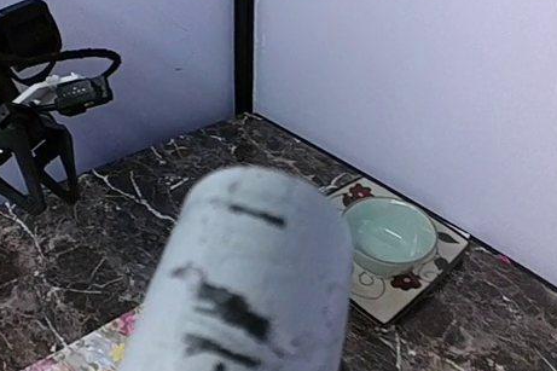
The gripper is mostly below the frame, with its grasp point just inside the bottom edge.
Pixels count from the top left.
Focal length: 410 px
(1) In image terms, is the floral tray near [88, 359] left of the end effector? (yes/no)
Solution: yes
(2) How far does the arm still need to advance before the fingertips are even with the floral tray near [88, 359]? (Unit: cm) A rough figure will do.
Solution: about 19 cm
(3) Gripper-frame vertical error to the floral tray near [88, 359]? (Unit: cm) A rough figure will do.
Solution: 26 cm down
